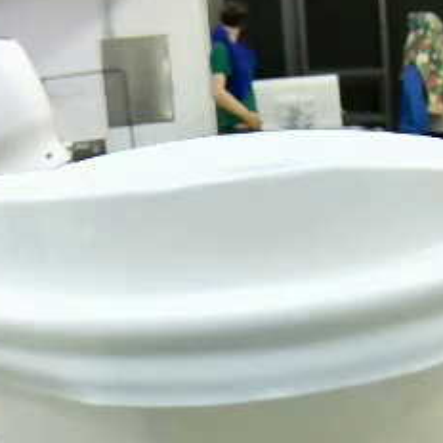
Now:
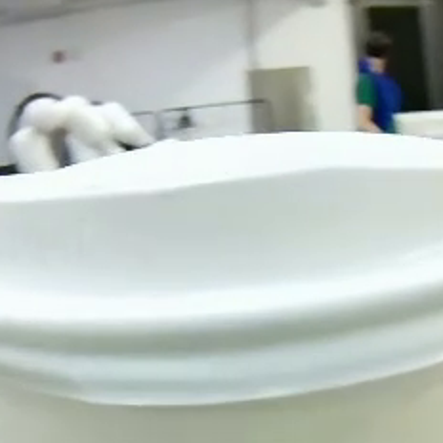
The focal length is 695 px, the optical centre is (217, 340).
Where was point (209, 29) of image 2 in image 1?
[65, 0]
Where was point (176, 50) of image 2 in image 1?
[32, 22]
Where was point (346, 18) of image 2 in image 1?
out of view
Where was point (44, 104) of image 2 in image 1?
out of view
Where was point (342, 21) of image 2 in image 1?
out of view
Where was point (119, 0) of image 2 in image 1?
out of view
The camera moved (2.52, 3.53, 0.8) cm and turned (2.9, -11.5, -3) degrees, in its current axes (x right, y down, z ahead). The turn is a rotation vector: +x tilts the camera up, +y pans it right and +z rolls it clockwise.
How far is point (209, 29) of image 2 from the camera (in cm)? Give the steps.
Match in image 1: (65, 0)
Lens distortion: too large to triangulate
Estimated depth ≈ 581.8 cm
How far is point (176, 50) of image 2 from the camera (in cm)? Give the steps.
Match in image 1: (32, 22)
Lens distortion: too large to triangulate
Estimated depth ≈ 587.3 cm
